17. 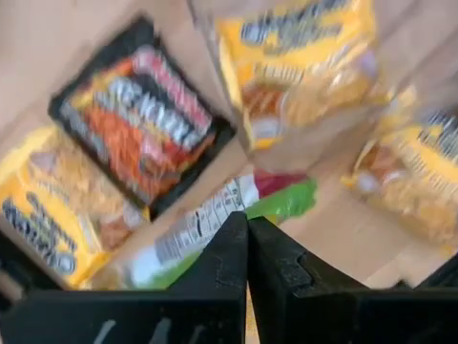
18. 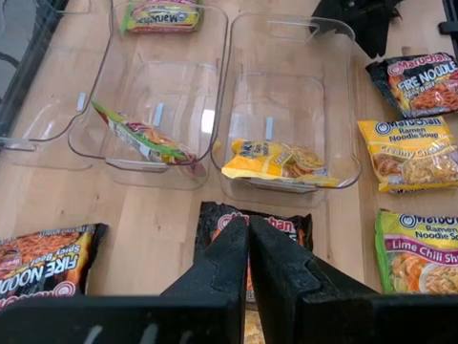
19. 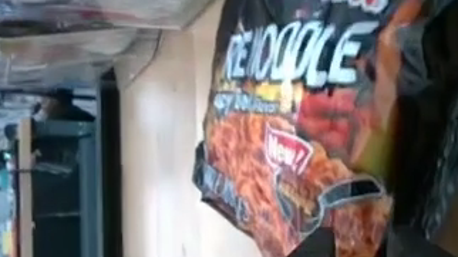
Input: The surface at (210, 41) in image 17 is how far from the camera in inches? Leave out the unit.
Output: 11.4
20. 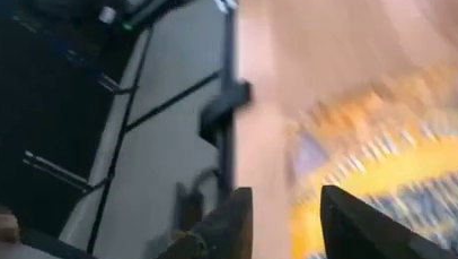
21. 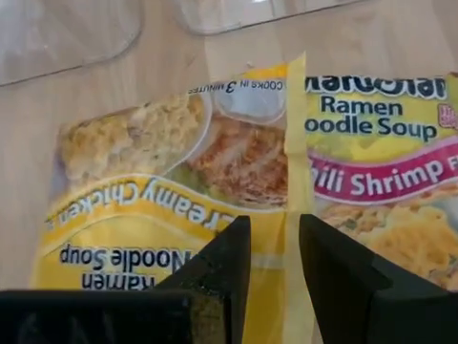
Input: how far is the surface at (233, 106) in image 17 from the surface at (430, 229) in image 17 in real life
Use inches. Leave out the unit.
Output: 8.6
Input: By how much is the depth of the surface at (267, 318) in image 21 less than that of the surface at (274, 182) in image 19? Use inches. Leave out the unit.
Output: 1.4
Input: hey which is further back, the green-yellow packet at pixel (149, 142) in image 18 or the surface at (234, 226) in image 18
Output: green-yellow packet at pixel (149, 142) in image 18
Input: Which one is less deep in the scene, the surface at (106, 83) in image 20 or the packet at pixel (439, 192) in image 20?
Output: packet at pixel (439, 192) in image 20
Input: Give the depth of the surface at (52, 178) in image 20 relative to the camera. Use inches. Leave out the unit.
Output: 89.0
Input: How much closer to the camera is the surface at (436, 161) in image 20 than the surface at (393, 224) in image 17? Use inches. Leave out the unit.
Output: 7.4
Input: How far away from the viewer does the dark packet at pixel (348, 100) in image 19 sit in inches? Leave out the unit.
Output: 4.7
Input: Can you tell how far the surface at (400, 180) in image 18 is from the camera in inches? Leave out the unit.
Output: 16.4
